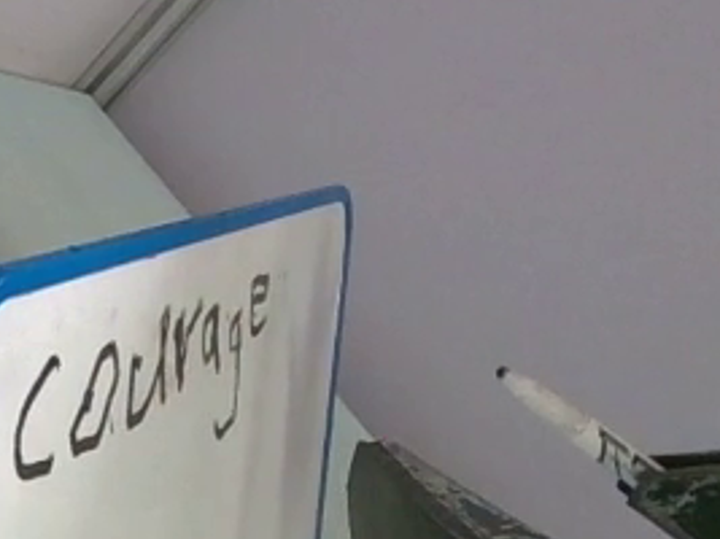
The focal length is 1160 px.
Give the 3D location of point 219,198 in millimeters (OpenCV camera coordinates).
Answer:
(-114, -57, 936)

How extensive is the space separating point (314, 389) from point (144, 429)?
0.179 m

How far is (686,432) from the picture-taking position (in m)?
0.846

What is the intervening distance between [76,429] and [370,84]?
2.255 feet

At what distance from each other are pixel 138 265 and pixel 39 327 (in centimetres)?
5.0

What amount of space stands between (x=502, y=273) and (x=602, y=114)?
12.6cm

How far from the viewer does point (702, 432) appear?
2.765 ft

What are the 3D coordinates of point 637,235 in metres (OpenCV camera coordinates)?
(0.179, -0.021, 0.854)

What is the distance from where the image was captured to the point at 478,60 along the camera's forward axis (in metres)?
0.881

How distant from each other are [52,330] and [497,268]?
2.199ft

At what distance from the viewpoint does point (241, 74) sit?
0.931m

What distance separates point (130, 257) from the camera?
0.261 meters

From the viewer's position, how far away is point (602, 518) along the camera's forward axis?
2.817ft

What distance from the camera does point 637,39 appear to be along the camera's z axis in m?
0.854

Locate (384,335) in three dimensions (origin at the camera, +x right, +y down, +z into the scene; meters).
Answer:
(0.014, 0.050, 0.900)

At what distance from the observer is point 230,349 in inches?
13.48

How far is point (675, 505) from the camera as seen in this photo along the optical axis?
14.70 inches
